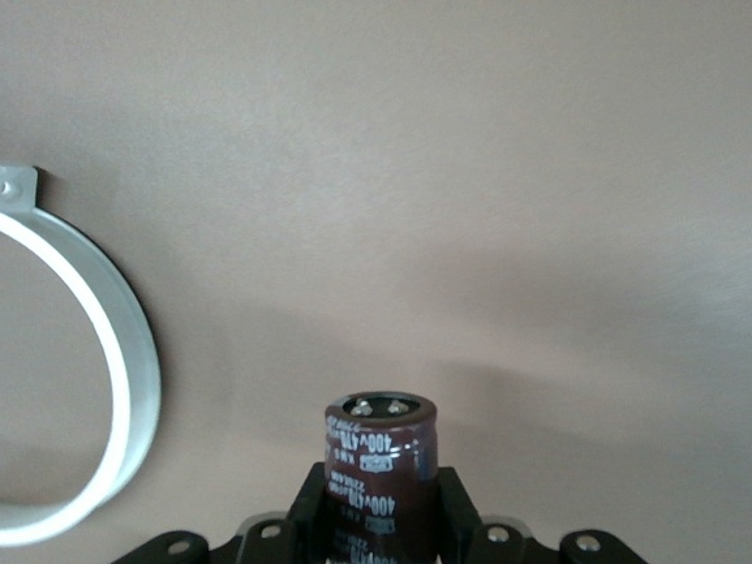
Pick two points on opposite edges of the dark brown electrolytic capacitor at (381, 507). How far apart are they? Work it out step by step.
Physical size: about 2.9 cm
Endpoints: (329, 507), (438, 507)
Size in pixels = 438 - 329 = 109 px
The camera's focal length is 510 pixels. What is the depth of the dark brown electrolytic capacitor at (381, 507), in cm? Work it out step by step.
Depth = focal length * physical size / size in pixels = 510 * 2.9 / 109 = 13.6 cm
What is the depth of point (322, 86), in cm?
21.0
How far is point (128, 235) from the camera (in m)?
0.230
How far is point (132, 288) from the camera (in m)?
0.234
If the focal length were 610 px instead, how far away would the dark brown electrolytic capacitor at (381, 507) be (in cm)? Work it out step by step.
Depth = focal length * physical size / size in pixels = 610 * 2.9 / 109 = 16.2 cm
